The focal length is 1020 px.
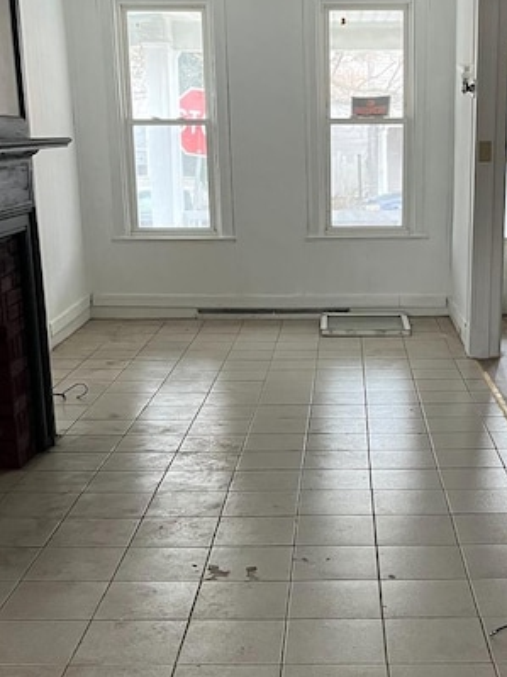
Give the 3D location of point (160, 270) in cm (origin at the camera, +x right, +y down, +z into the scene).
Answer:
(-77, -56, 879)

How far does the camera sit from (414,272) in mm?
8565

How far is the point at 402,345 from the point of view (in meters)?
7.50

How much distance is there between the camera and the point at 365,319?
8.39 m

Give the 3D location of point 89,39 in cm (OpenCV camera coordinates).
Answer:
(-127, -233, 847)

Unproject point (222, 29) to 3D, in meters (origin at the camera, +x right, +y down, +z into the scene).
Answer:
(-0.22, -2.41, 8.35)

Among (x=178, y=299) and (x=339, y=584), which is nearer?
(x=339, y=584)

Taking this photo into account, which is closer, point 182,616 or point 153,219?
point 182,616

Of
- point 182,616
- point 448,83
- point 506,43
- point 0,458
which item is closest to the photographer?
point 182,616

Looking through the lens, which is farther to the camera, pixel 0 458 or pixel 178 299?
pixel 178 299

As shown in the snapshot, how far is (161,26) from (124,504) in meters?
5.14

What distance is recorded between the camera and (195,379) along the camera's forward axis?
6.71m

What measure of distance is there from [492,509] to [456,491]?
0.27m

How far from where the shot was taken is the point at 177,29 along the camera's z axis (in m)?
8.49

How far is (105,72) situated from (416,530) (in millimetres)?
5628

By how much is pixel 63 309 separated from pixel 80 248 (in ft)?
2.50

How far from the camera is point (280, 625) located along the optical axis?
3.29 meters

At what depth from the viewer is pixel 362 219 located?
28.3 feet

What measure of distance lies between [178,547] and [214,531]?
19 centimetres

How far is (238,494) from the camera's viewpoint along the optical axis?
14.9 feet

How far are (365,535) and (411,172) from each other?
5.02 meters

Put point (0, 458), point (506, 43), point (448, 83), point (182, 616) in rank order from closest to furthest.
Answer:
point (182, 616), point (0, 458), point (506, 43), point (448, 83)

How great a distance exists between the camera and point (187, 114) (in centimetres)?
859
